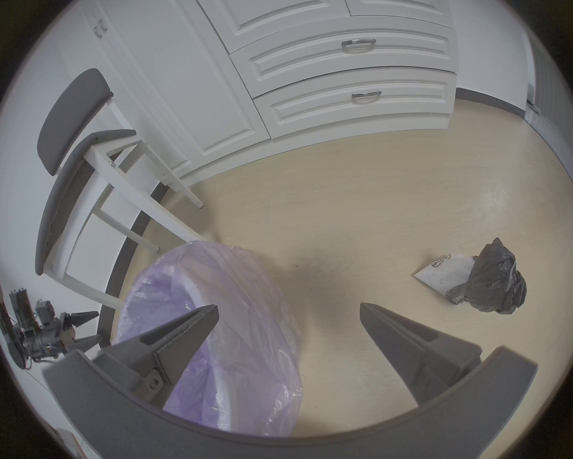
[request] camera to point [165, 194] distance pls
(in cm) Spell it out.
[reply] ninety-nine centimetres
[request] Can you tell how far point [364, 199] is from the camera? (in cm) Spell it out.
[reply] thirty-eight centimetres
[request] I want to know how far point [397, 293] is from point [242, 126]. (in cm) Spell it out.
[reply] seventy-four centimetres
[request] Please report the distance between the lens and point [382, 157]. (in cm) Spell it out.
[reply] forty-four centimetres
